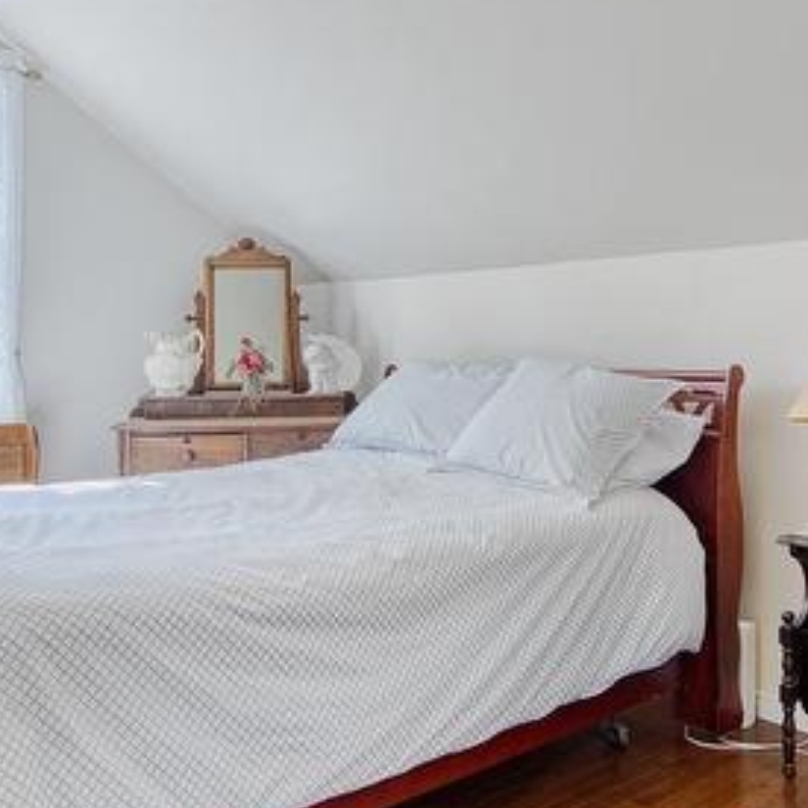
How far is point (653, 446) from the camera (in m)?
2.831
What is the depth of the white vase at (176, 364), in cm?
410.2
